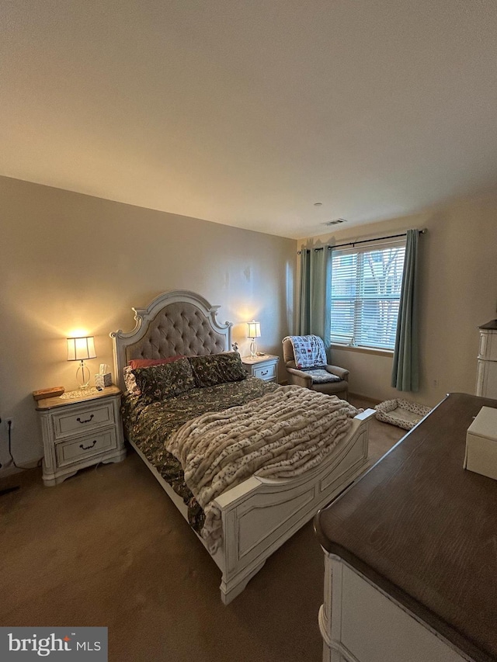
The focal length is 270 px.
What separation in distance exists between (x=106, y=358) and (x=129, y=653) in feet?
7.37

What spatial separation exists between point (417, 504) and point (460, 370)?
10.4ft

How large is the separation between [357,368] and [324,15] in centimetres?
378

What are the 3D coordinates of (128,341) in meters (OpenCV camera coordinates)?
(-1.27, 0.11, 2.86)

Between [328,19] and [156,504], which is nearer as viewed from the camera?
[328,19]

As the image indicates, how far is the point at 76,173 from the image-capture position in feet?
7.32

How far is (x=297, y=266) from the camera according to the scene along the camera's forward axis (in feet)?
15.4

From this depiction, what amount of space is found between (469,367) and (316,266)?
2393mm

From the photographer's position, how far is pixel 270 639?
122 centimetres

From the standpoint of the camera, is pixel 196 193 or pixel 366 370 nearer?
pixel 196 193

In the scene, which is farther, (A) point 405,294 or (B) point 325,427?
(A) point 405,294

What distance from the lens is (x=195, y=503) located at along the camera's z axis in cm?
144

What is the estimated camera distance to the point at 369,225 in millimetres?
3795

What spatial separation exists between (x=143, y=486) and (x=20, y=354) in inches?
61.8

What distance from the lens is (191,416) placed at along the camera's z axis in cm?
209

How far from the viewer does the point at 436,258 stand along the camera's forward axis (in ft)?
10.7

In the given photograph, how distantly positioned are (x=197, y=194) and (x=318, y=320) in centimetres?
266

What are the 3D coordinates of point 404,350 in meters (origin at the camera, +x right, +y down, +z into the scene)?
(1.97, 0.25, 3.43)

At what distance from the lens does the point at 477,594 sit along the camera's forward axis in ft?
1.61

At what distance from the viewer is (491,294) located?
2906 millimetres

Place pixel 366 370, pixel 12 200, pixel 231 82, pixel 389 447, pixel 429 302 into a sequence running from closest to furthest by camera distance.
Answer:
pixel 231 82
pixel 12 200
pixel 389 447
pixel 429 302
pixel 366 370

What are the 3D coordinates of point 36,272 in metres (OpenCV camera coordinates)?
(-1.89, -0.53, 2.42)

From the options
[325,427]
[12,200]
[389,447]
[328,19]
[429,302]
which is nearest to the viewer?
[328,19]
